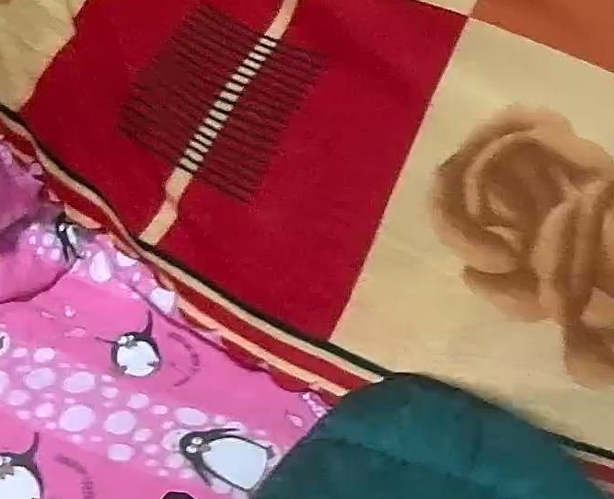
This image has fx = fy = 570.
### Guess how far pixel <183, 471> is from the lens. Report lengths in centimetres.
27.5

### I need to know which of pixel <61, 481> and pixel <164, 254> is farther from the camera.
pixel <164, 254>

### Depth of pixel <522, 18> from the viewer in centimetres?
39.1

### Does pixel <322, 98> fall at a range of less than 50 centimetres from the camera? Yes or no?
Yes.

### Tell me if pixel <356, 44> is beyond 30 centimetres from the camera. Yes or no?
Yes.

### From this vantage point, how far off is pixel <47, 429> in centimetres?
27.8

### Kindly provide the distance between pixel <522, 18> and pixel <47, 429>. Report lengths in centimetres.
42.2

